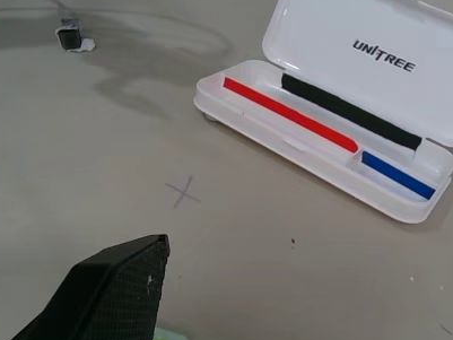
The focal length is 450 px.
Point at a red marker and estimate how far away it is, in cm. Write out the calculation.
Location: (247, 92)
Endpoints: (224, 80), (359, 149)
Apparent size = √((359 − 224)² + (149 − 80)²) = 152 px
Actual size ≈ 12.3 cm
Distance from the camera = focal length × actual size / apparent size = 450 × 12.3 / 152 = 36.4 cm
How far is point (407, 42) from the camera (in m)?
0.332
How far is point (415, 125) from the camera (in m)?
0.344
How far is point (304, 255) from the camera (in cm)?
25.8
